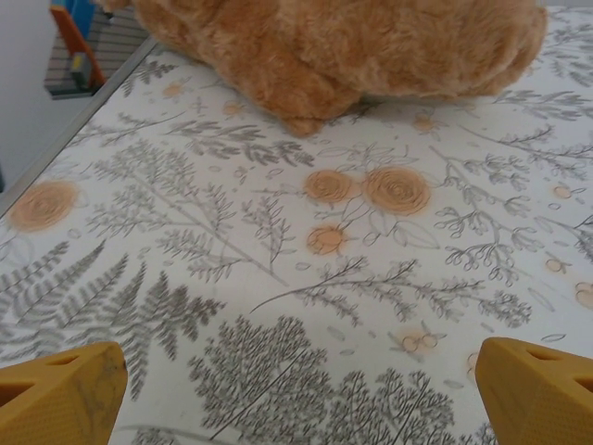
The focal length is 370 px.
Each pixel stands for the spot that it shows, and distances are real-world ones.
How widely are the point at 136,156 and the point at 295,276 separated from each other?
144 mm

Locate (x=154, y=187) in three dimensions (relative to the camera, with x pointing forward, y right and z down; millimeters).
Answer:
(230, -88, -22)

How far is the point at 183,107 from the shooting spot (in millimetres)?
280

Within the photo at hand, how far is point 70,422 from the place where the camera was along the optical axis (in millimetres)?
74

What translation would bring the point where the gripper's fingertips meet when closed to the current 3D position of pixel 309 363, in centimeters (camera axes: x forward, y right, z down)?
(6.8, 0.5, 2.8)

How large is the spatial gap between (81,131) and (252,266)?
7.11 inches

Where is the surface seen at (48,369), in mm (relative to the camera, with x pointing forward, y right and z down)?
(76, -51, 31)

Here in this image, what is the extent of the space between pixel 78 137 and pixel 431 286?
0.848 feet

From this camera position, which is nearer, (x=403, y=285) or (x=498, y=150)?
(x=403, y=285)

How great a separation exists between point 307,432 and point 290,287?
0.07 metres

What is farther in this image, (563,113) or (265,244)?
(563,113)

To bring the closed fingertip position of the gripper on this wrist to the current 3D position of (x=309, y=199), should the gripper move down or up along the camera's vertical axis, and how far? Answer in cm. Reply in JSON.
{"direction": "up", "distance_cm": 4.9}

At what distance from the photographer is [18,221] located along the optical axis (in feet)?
0.72

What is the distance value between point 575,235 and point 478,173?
0.06 metres

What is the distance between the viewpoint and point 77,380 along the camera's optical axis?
0.249ft

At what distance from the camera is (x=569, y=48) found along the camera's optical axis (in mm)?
306

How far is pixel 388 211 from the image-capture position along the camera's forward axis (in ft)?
0.69

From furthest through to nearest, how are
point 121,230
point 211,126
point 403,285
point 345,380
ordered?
point 211,126 > point 121,230 > point 403,285 > point 345,380

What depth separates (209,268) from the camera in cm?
19.3

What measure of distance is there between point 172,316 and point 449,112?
229 mm

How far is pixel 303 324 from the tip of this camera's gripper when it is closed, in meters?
0.08

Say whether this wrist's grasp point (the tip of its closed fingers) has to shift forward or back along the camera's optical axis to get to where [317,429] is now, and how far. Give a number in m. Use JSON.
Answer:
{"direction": "forward", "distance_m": 0.052}

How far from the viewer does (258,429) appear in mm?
146

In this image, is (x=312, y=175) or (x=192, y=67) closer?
(x=312, y=175)

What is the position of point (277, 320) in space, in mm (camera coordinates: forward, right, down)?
(174, -7, 47)

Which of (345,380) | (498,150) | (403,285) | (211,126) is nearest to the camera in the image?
(345,380)

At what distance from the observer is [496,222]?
203mm
